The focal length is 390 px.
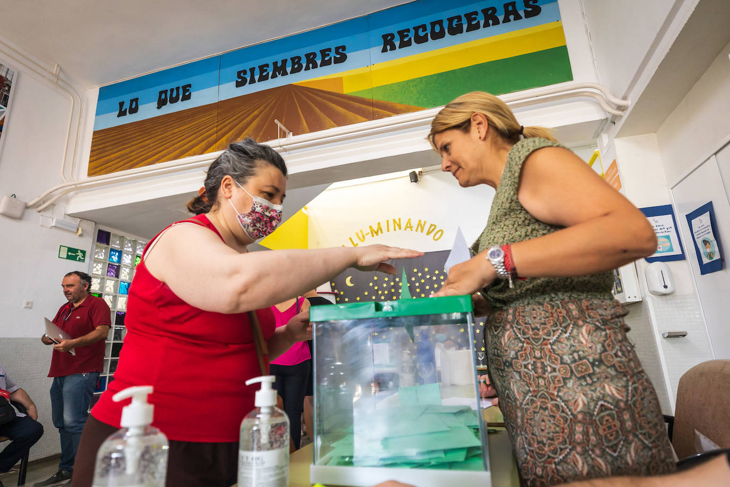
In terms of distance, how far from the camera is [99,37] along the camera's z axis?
3.74 meters

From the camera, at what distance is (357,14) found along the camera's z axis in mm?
3566

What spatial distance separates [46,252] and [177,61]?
233cm

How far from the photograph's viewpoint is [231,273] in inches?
25.4

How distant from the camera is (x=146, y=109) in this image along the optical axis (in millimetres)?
4082

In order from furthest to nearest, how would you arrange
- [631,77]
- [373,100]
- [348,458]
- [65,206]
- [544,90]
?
[65,206], [373,100], [544,90], [631,77], [348,458]

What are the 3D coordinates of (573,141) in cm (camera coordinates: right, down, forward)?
(161, -79, 303)

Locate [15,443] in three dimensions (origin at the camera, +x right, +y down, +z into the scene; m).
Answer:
(-2.36, 1.34, 2.64)

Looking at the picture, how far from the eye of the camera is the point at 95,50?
154 inches

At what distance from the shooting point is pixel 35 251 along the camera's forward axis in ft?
12.4

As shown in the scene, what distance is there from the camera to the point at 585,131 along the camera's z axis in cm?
289

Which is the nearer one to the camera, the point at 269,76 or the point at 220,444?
the point at 220,444

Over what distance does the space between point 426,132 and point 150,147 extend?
276cm

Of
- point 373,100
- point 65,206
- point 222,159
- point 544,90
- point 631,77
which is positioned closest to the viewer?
point 222,159

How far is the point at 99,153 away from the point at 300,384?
331 cm

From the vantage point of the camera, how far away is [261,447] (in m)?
0.53

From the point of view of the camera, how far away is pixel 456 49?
3.18m

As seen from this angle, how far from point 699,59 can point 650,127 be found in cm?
64

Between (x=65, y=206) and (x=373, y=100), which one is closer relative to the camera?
(x=373, y=100)

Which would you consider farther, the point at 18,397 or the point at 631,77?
the point at 18,397

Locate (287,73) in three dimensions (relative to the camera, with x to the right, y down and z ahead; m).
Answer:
(-0.73, -1.59, 3.68)

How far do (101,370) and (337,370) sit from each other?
3642mm

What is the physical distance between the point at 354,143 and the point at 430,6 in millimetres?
1360
